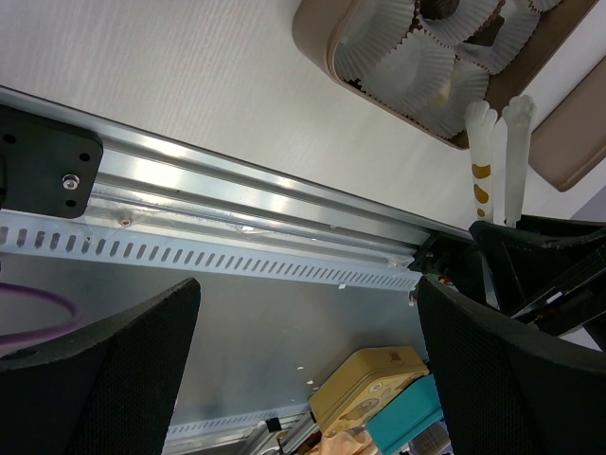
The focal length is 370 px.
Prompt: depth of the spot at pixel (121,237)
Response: Its depth is about 30.7 cm.

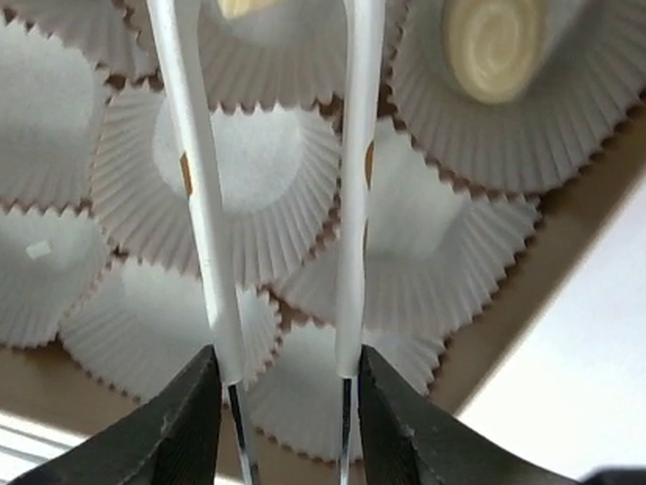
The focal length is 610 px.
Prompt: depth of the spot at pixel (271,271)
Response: Its depth is about 19.0 cm.

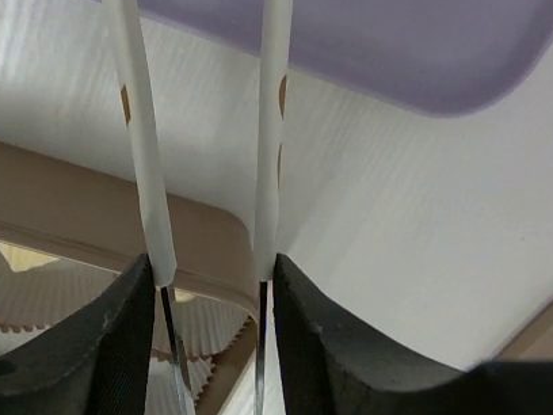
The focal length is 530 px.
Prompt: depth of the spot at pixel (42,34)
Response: Its depth is about 18.8 cm.

